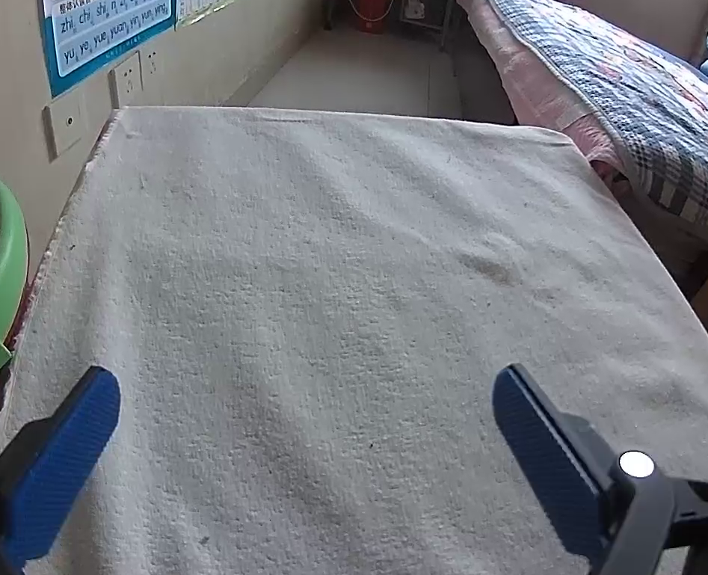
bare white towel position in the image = [349, 294]
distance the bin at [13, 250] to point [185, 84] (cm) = 87
